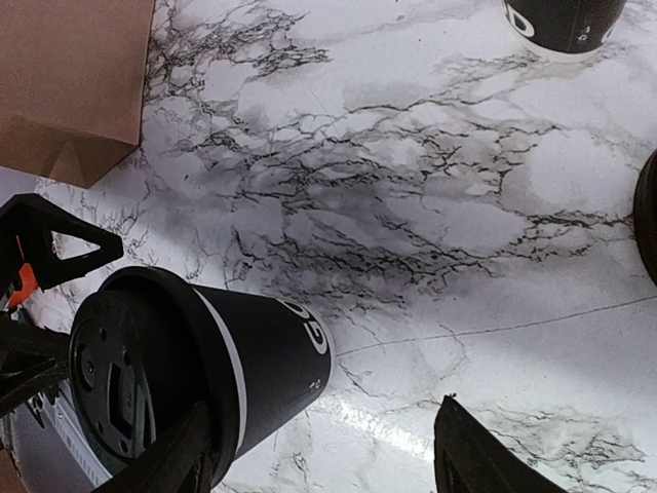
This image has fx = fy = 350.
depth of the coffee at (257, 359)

About 11.7 cm

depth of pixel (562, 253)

About 14.4 cm

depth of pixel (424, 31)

About 18.9 cm

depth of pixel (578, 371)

About 13.2 cm

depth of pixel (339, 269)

About 19.8 cm

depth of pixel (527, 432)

About 13.9 cm

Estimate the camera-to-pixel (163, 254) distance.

About 27.1 cm

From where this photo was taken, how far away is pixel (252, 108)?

About 24.5 cm

